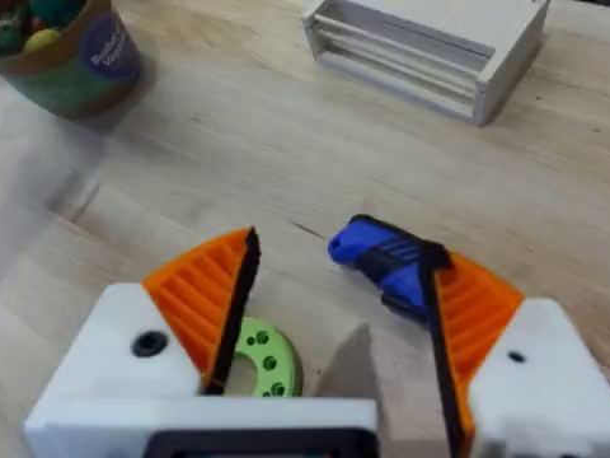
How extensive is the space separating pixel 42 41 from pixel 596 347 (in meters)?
0.522

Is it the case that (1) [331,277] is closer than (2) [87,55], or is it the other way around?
(1) [331,277]

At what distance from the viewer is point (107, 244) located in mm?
429

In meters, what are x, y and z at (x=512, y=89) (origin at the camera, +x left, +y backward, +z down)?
(-0.182, -0.398, -0.122)

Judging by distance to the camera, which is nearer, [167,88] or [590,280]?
[590,280]

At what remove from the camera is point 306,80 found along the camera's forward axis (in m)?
0.458

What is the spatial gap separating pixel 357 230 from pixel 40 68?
0.333 meters

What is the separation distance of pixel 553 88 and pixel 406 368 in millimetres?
270

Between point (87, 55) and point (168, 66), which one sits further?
point (168, 66)

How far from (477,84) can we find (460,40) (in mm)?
45

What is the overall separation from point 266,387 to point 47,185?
31.7 centimetres

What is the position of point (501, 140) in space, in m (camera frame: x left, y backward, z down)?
(-0.164, -0.380, -0.074)

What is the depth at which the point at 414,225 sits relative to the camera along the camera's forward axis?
0.366m

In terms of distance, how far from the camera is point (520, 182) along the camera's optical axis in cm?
36.0

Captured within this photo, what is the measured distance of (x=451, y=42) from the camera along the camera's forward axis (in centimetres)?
37.5

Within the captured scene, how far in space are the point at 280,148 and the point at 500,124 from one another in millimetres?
194

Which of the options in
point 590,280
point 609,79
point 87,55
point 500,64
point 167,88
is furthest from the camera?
point 167,88

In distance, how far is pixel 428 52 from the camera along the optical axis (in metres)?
0.396

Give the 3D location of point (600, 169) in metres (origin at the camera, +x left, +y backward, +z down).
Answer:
(-0.229, -0.349, -0.046)

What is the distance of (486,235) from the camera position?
348mm

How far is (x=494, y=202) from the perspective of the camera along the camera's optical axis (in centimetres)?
35.8

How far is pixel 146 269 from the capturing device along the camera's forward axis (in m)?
0.408

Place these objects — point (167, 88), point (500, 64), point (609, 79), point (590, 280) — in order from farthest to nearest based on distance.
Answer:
point (167, 88), point (609, 79), point (500, 64), point (590, 280)
